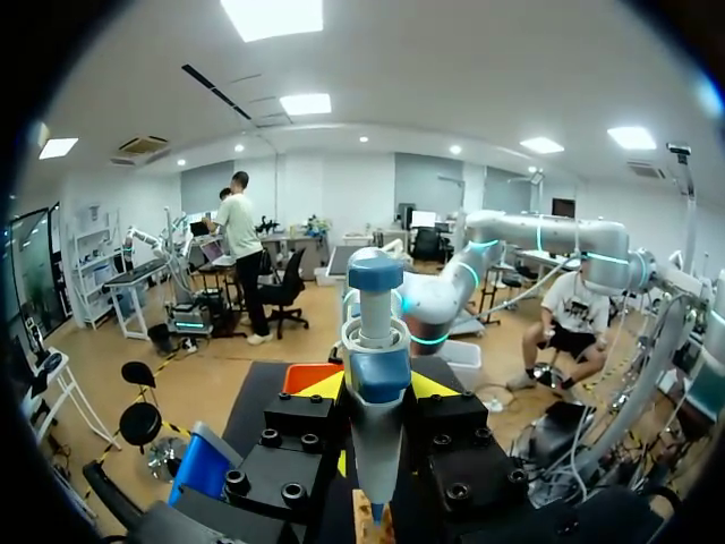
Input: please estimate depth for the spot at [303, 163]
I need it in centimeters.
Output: 444 centimeters from the camera.
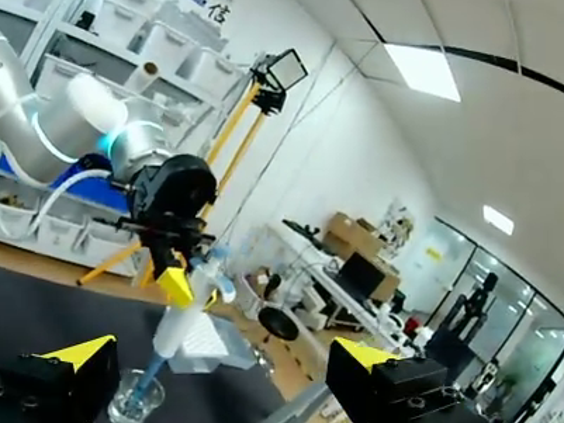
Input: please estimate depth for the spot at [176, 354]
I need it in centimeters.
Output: 48 centimeters from the camera.
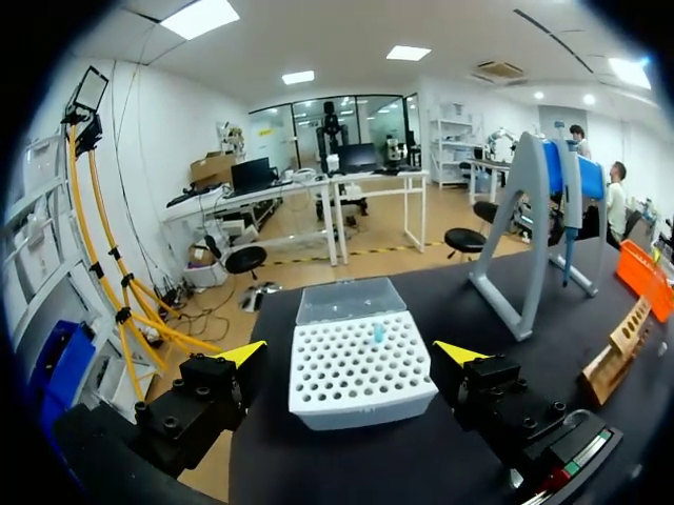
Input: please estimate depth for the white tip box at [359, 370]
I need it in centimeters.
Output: 18 centimeters from the camera.
